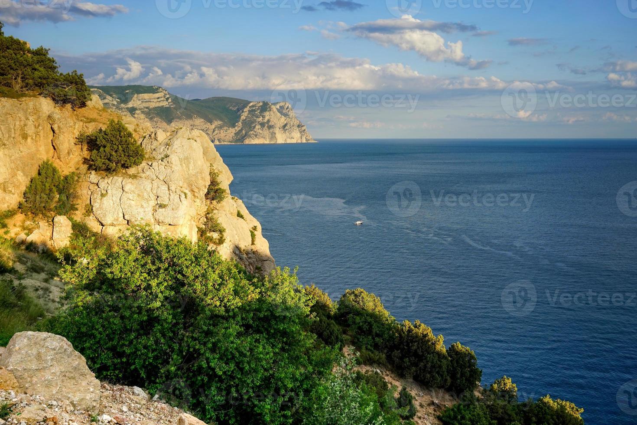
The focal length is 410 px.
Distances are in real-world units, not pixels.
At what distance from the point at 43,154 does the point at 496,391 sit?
44811 millimetres

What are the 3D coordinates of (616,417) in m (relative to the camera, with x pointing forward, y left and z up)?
(40.81, -29.51, -20.32)

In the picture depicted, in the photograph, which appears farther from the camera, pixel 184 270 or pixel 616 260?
pixel 616 260

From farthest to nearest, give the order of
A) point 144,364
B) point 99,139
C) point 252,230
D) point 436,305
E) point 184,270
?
point 436,305, point 252,230, point 99,139, point 184,270, point 144,364

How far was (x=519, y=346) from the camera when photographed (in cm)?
5272

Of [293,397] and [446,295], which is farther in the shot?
[446,295]

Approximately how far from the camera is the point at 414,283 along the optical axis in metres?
69.8

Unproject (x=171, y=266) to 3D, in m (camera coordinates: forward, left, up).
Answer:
(20.53, 7.31, -2.71)

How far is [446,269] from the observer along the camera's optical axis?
7531 centimetres

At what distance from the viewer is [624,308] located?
60.5m

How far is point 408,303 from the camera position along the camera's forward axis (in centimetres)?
6278

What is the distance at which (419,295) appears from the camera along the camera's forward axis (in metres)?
65.5

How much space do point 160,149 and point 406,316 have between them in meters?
39.4

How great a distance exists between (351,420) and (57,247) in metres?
27.8

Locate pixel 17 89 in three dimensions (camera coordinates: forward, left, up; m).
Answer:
(36.31, 26.48, 10.83)

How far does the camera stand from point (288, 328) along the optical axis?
2086 centimetres

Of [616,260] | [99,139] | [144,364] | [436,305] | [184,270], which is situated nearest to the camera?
[144,364]

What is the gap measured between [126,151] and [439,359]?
34567 mm

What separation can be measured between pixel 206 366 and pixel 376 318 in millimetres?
32000

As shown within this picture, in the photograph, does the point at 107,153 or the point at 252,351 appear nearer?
the point at 252,351

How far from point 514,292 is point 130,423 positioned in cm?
6620

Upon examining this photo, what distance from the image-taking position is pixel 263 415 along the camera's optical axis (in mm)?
16297

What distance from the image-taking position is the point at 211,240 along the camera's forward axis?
42.6 meters
